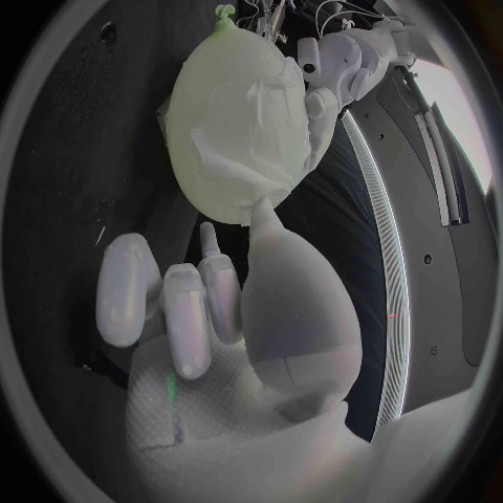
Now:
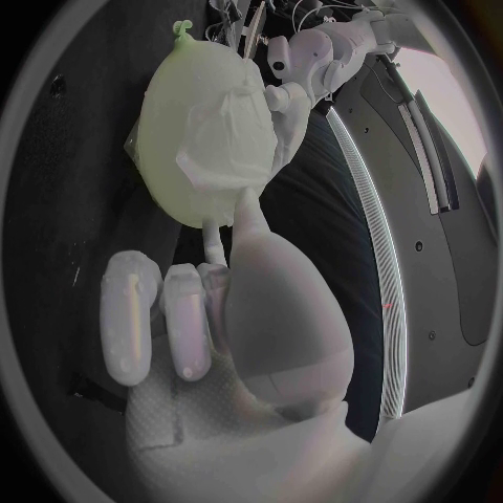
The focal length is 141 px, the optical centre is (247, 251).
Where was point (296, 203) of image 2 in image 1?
[308, 203]
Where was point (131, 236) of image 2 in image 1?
[157, 210]
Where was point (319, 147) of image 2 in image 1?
[334, 150]
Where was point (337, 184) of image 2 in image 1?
[350, 188]
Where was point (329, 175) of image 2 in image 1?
[342, 178]
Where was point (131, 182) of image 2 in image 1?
[163, 155]
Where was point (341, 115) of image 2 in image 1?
[356, 119]
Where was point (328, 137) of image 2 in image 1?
[343, 140]
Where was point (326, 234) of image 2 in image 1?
[337, 236]
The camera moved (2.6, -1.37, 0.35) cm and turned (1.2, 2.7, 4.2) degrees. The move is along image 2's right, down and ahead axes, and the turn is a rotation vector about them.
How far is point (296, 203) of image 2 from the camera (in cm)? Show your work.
Match in image 1: (308, 203)
Lens distortion: too large to triangulate
Depth by eye ≈ 95.3 cm
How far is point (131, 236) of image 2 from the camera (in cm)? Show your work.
Match in image 1: (157, 210)
Lens distortion: too large to triangulate
Depth by eye ≈ 14.3 cm
